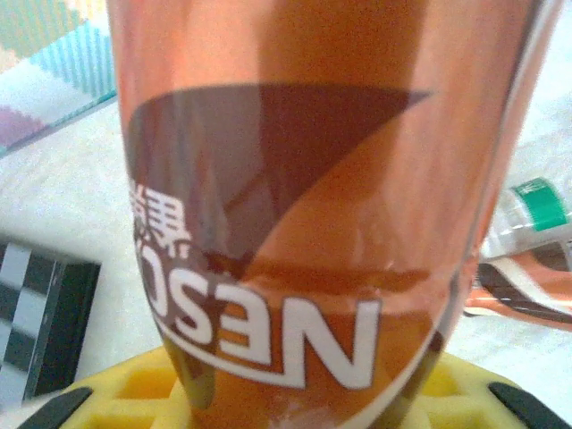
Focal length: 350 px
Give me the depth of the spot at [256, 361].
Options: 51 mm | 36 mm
51 mm
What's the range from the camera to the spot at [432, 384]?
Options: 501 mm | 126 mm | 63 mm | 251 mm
63 mm
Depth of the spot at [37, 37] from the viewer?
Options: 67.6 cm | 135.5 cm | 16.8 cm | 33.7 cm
33.7 cm
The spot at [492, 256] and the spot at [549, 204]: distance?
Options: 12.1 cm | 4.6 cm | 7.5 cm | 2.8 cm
4.6 cm
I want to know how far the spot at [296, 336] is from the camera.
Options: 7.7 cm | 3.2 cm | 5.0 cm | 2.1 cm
5.0 cm
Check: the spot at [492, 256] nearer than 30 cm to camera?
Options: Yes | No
Yes
